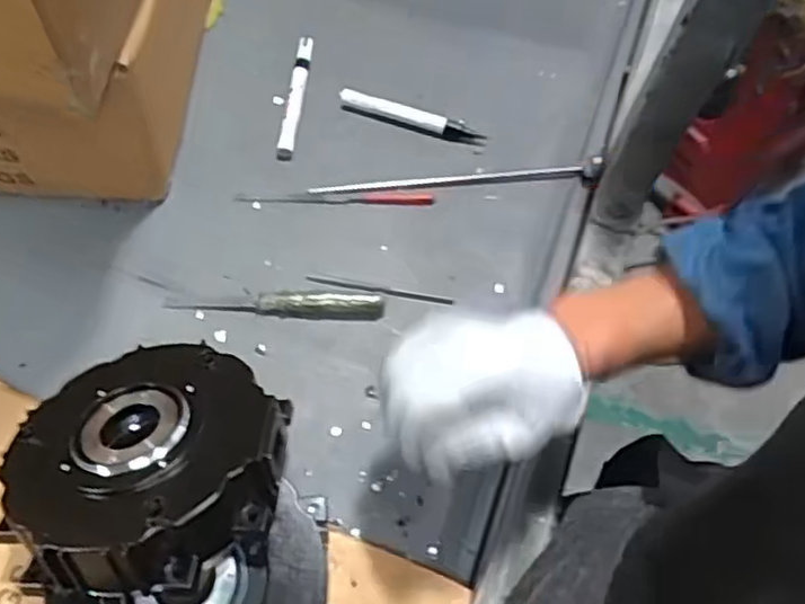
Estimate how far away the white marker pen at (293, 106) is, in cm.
69.6
